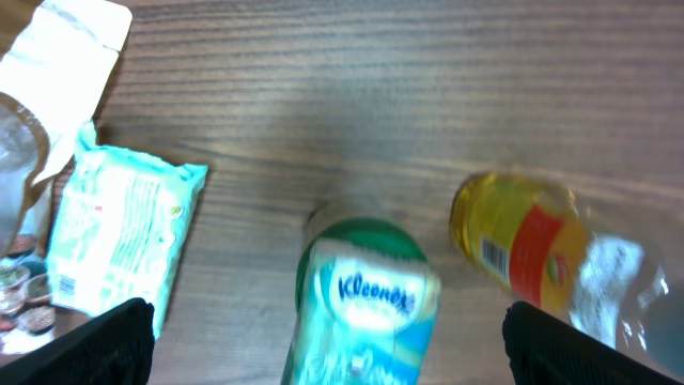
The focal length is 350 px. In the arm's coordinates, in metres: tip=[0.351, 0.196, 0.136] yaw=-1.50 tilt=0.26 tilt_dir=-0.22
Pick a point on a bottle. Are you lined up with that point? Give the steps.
Bottle: at (554, 242)
Where the gripper would land: (331, 268)
Error right in the image ≈ 0.092 m
Error up in the image ≈ 0.007 m
Image right, in the arm's axes = (cos(yaw), sin(yaw)) = (cos(-1.50), sin(-1.50)) = (0.071, -0.997)
Image up, in the arm's axes = (-sin(yaw), cos(yaw)) = (0.997, 0.071)
Move = error right × image right + error up × image up = 0.092 × (0.071, -0.997) + 0.007 × (0.997, 0.071) = (0.014, -0.091) m
New position = tip + move = (0.351, 0.196) + (0.014, -0.091) = (0.365, 0.105) m
Distance to move = √(0.014² + (-0.091)²) = 0.092 m
Lined up (within 0.02 m)? 0.092 ≥ 0.02, so no
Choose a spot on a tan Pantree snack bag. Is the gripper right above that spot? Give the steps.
Tan Pantree snack bag: at (62, 35)
Where the gripper would land: (331, 268)
Error right in the image ≈ -0.147 m
Error up in the image ≈ 0.104 m
Image right, in the arm's axes = (cos(yaw), sin(yaw)) = (cos(-1.50), sin(-1.50)) = (0.071, -0.997)
Image up, in the arm's axes = (-sin(yaw), cos(yaw)) = (0.997, 0.071)
Move = error right × image right + error up × image up = -0.147 × (0.071, -0.997) + 0.104 × (0.997, 0.071) = (0.093, 0.154) m
New position = tip + move = (0.351, 0.196) + (0.093, 0.154) = (0.444, 0.350) m
Distance to move = √(0.093² + 0.154²) = 0.180 m
Lined up (within 0.02 m)? 0.180 ≥ 0.02, so no
